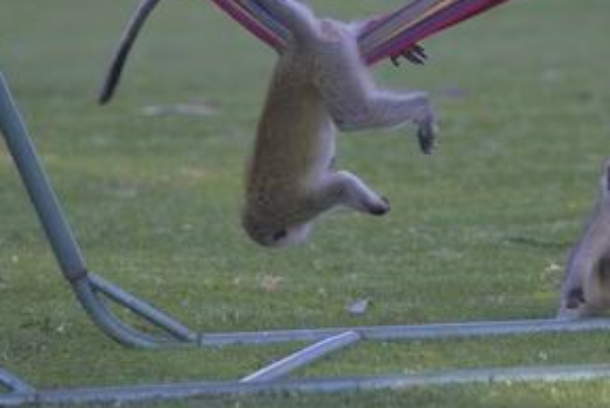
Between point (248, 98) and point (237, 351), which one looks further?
point (248, 98)

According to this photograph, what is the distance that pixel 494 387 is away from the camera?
13697 mm

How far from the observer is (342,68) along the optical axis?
15.4 meters

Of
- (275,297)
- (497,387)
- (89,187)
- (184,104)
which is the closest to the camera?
(497,387)

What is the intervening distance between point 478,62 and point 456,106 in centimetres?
346

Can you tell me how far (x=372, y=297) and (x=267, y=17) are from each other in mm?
2411

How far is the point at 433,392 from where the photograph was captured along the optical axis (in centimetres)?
1376

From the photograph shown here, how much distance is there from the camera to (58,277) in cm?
1876

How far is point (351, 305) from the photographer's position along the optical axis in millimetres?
17241

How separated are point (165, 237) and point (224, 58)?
11.5 m

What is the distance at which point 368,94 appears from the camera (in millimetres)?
15518

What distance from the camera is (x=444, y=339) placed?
15.6m

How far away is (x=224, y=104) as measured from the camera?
2779 centimetres

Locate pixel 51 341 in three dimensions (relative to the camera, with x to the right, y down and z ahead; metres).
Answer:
(-0.93, 0.51, 16.32)

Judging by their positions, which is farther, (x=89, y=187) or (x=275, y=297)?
(x=89, y=187)

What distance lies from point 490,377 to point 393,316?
9.92ft

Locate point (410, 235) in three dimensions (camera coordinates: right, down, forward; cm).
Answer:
(48, 14, 2011)

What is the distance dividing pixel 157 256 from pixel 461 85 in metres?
8.98

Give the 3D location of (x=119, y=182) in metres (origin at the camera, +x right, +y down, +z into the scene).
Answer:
(-0.98, -0.11, 23.30)

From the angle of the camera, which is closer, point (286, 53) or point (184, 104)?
point (286, 53)

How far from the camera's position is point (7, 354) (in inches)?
628

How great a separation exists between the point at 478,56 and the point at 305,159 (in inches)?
592

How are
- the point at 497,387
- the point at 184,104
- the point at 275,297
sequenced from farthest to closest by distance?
1. the point at 184,104
2. the point at 275,297
3. the point at 497,387
